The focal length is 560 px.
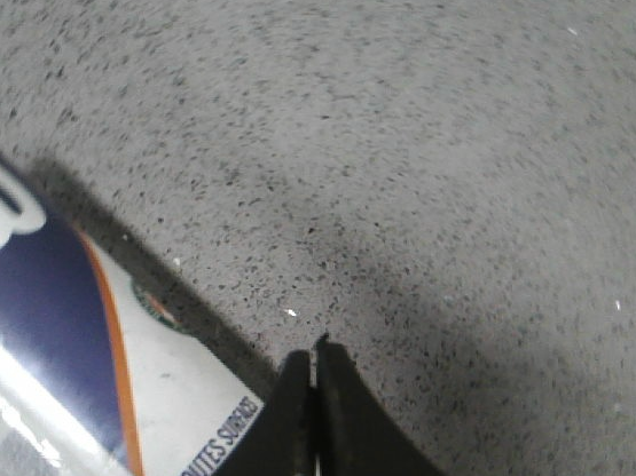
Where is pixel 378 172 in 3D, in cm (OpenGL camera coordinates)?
(2.7, 3.0, -25.5)

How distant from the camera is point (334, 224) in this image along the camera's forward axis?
9.79 inches

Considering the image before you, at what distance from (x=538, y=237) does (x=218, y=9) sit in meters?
0.179

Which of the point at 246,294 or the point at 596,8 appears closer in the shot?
the point at 246,294

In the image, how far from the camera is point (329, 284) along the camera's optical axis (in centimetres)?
24.4

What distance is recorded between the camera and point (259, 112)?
253 millimetres

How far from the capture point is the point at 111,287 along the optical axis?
17.2cm

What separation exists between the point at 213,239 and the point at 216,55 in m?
0.085

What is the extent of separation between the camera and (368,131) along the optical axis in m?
0.257

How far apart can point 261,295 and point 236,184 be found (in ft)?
0.164

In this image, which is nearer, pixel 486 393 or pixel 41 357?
pixel 41 357

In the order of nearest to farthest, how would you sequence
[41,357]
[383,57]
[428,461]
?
[428,461]
[41,357]
[383,57]

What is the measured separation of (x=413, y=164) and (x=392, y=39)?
6.1 cm

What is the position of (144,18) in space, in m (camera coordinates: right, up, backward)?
(-0.078, 0.099, -0.255)

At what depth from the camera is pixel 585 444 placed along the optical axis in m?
0.244

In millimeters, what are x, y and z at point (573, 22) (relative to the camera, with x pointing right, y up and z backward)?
(123, 104, -277)

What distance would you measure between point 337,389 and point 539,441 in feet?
0.604

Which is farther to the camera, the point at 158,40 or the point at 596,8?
the point at 596,8

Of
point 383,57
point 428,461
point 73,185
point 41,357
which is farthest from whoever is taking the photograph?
point 383,57

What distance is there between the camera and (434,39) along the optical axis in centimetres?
26.8

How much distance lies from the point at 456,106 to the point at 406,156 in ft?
0.113

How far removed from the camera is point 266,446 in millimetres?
78

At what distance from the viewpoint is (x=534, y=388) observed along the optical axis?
9.67 inches
